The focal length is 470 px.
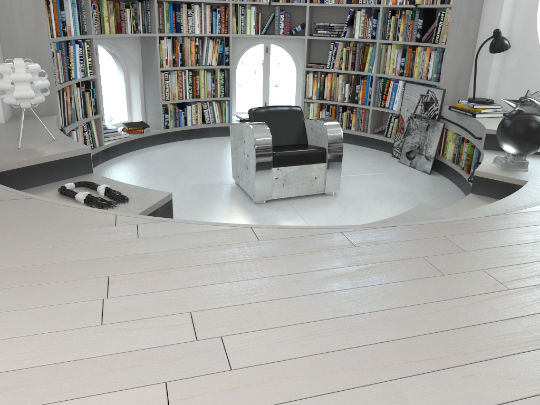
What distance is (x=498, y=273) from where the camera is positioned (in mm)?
1613

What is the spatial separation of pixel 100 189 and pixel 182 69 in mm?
3273

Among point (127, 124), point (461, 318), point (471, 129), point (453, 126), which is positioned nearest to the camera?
point (461, 318)

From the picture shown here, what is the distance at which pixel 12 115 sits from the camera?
148 inches

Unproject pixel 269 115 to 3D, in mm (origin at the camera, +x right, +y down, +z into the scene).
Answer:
(-7, -672, 4319)

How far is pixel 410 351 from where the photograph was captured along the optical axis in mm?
1224

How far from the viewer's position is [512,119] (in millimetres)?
3220

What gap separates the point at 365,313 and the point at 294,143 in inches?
121

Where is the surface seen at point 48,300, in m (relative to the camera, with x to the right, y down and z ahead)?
(-0.66, 0.33, 1.39)

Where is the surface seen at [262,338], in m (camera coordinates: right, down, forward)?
(-0.02, 0.40, 1.25)

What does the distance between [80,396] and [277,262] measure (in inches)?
30.6

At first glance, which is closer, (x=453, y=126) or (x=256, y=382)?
(x=256, y=382)

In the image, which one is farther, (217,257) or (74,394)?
(217,257)

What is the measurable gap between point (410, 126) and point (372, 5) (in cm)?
147

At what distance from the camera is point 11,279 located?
1.49 meters

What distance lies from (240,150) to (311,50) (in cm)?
256

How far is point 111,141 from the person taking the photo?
16.8 feet

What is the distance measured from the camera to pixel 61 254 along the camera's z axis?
1.65 metres

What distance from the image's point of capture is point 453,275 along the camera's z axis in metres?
1.59

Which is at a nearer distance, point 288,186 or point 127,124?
point 288,186

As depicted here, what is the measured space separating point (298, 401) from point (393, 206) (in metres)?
3.13

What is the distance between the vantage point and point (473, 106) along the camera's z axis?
168 inches

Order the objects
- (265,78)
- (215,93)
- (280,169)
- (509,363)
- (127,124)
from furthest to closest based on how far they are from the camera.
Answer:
1. (265,78)
2. (215,93)
3. (127,124)
4. (280,169)
5. (509,363)
